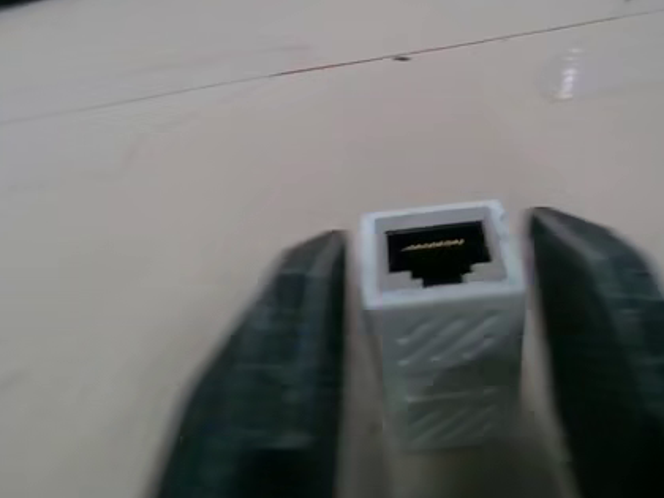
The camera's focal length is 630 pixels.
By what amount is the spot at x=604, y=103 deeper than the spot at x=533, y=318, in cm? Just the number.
3.3
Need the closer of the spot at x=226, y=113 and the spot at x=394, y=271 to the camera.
spot at x=394, y=271
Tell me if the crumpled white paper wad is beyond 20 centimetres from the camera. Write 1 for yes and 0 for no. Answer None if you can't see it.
None
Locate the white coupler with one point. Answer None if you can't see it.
x=443, y=304
